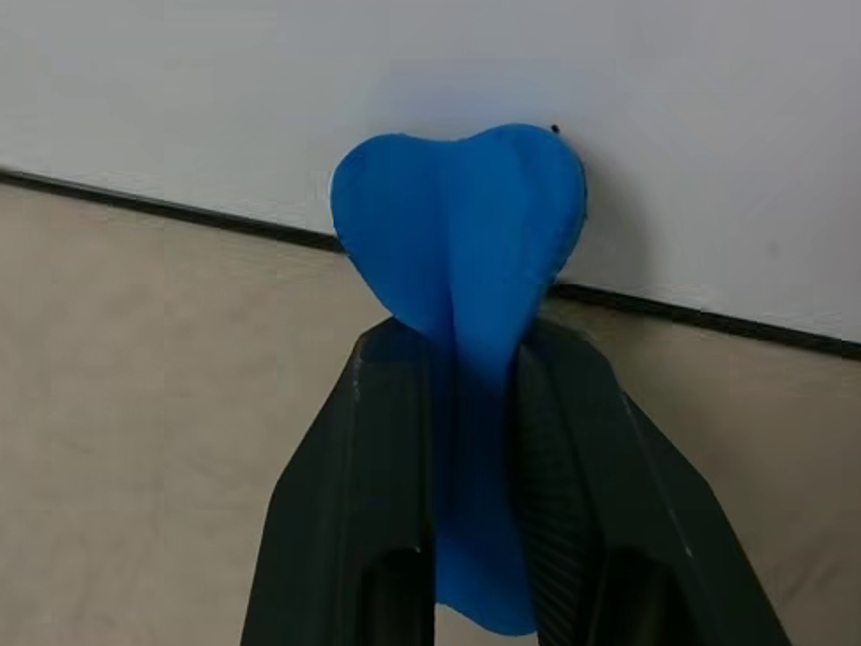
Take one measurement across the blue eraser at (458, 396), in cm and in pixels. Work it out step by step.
Physical size ~ 6.4 cm
Endpoints: (458, 140), (458, 609)
Size in the image = 609 - 140 = 469 px
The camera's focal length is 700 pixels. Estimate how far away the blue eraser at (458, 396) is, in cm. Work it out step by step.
Depth = focal length * physical size / size in the image = 700 * 6.4 / 469 = 9.6 cm
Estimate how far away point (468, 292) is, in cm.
9.0
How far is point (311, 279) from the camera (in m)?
0.12
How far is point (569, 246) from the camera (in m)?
0.09
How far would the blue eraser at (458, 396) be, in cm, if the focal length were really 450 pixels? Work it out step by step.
Depth = focal length * physical size / size in the image = 450 * 6.4 / 469 = 6.1 cm
